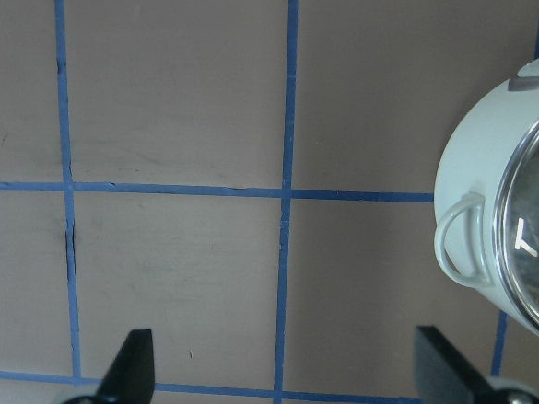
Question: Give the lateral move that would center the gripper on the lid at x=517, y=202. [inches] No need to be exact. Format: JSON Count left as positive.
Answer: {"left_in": -8}

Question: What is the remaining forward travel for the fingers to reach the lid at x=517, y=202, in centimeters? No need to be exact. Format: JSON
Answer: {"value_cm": 17}

